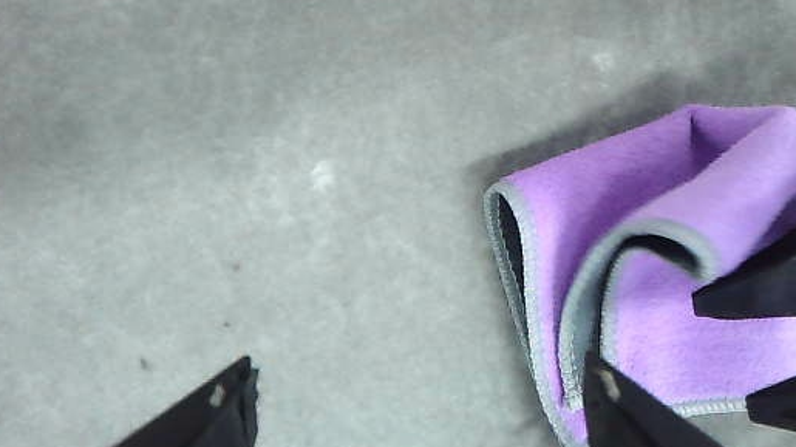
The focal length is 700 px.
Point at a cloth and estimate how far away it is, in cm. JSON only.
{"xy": [611, 271], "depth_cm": 27.0}
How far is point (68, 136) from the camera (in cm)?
22.6
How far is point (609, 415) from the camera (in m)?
0.106
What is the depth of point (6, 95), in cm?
22.0
